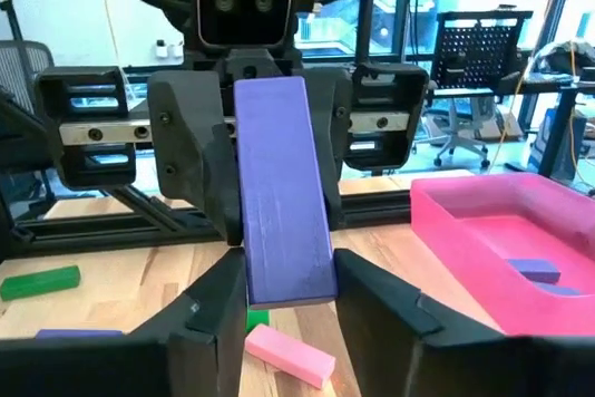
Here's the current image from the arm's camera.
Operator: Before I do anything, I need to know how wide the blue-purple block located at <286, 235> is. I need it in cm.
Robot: Just about 2.4 centimetres.
